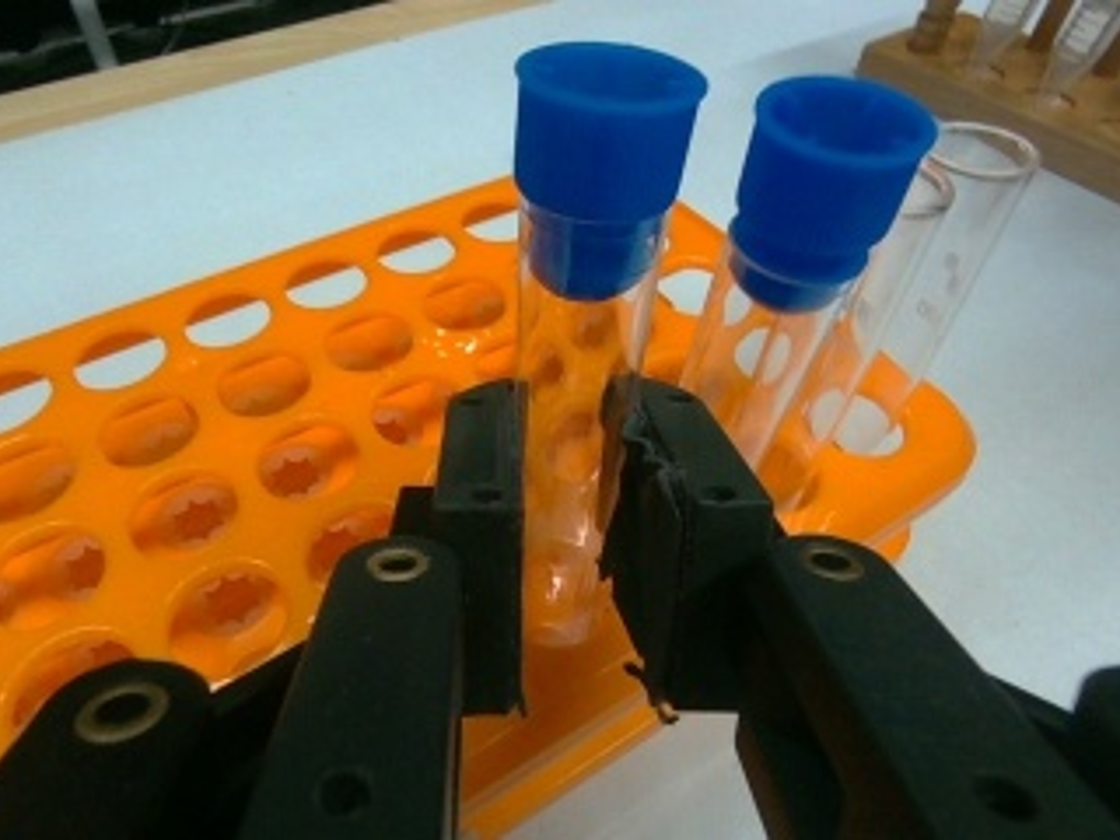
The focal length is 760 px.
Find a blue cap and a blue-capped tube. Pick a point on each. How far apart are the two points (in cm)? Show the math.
Blue cap: pixel (845, 131), depth ≈ 5.9 cm
Blue-capped tube: pixel (607, 96), depth ≈ 5.9 cm
Difference across the image ≈ 1.9 cm
Depth difference = 5.9 - 5.9 = 0.0 cm
Distance = sqrt(difference across the image^2 + depth difference^2) = sqrt(1.9^2 + 0.0^2) = 1.9 cm
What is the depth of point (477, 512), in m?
0.075
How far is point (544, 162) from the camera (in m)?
0.059
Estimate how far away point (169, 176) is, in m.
0.288
